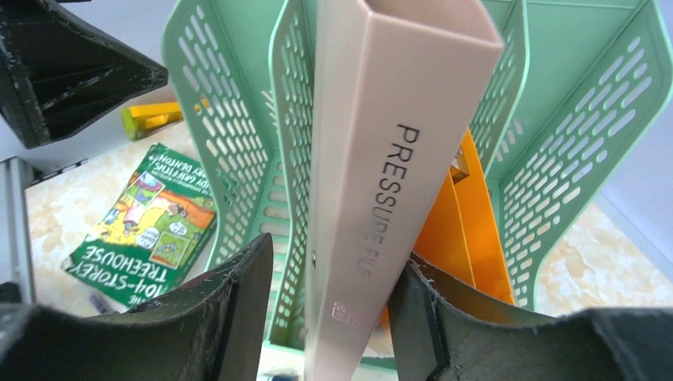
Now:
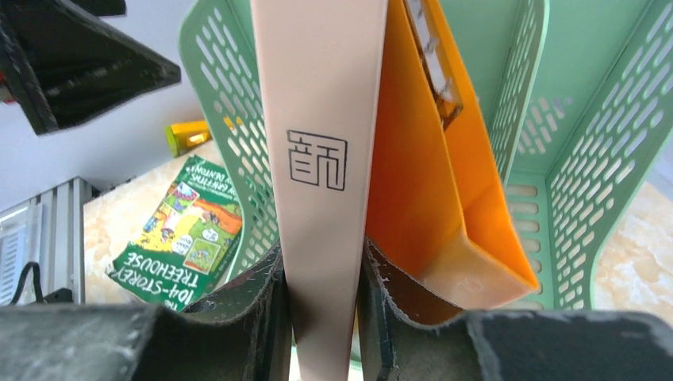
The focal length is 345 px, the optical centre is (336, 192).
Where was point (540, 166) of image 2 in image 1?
[496, 171]
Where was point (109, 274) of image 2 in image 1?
[66, 268]
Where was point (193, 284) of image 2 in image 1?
[161, 279]
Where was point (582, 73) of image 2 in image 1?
[542, 99]
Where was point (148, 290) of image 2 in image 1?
[111, 286]
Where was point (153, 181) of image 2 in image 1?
[108, 166]
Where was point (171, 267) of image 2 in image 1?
[137, 262]
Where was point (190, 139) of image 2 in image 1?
[148, 120]
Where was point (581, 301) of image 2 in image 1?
[525, 298]
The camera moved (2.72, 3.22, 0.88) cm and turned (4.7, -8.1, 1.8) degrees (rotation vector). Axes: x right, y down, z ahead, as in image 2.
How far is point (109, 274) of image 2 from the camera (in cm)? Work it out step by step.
Same point in image 1: (66, 268)
Lens distortion: small
Without the rotation = (66, 268) rotated by (-4.7, 8.1, -1.8) degrees = (135, 297)
Shift in x = 135 − 109 = 26 px
Pixels from centre = 135 − 336 = -201 px
Depth = (focal length × move right − pixels from centre × move ahead) ÷ shift = (345 × 2.72 − (-201) × 0.88) ÷ 26 = (938.4 − (-176.88)) ÷ 26 = 1115.28 ÷ 26 = 42.9 cm
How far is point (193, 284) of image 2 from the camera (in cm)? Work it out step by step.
Same point in image 1: (161, 279)
Lens distortion: small
Without the rotation = (161, 279) rotated by (-4.7, 8.1, -1.8) degrees = (218, 308)
Shift in x = 218 − 193 = 25 px
Pixels from centre = 218 − 336 = -118 px
Depth = (focal length × move right − pixels from centre × move ahead) ÷ shift = (345 × 2.72 − (-118) × 0.88) ÷ 25 = (938.4 − (-103.84)) ÷ 25 = 1042.24 ÷ 25 = 41.7 cm
